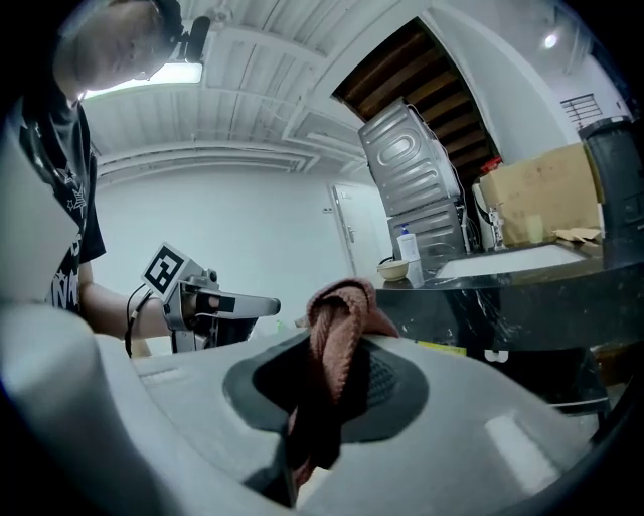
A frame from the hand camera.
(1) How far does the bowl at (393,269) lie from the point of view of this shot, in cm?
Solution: Maybe 45 centimeters.
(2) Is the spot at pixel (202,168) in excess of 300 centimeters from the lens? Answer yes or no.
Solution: no
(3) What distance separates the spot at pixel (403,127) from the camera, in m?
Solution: Roughly 0.84 meters.
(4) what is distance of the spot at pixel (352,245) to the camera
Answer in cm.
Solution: 289 centimeters from the camera.
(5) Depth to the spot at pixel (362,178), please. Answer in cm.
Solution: Looks like 339 centimeters.
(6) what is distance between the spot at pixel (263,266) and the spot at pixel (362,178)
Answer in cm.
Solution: About 299 centimeters.
